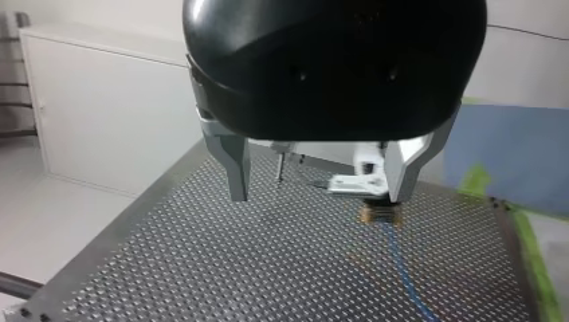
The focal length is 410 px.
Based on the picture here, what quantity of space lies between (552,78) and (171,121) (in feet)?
4.760

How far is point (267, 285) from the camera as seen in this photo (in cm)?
68.5

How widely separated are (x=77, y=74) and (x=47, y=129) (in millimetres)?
381

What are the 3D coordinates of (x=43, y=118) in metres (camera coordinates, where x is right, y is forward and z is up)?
(-1.184, 1.974, 0.265)

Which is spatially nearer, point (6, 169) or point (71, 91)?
point (71, 91)

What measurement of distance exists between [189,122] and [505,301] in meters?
1.431

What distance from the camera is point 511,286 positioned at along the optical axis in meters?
0.766

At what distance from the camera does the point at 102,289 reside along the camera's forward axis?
631 mm

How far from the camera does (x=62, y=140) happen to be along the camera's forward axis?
2.016 m

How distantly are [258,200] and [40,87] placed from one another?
1540mm

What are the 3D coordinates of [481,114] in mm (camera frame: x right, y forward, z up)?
(482, 1029, 148)

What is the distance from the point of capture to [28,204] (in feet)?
6.380

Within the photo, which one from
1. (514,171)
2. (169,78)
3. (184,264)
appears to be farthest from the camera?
(169,78)

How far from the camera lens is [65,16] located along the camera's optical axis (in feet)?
6.441

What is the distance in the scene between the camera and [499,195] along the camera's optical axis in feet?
3.664

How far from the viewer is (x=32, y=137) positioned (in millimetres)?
2459

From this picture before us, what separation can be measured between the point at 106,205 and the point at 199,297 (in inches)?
61.37

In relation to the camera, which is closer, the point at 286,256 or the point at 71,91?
the point at 286,256

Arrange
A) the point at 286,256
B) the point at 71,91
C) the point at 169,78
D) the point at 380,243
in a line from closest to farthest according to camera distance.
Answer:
the point at 286,256
the point at 380,243
the point at 169,78
the point at 71,91

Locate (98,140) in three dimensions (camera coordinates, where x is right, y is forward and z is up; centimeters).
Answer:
(-91.4, 196.5, 16.1)

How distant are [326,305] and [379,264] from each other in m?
0.155

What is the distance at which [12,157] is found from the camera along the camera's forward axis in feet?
7.409
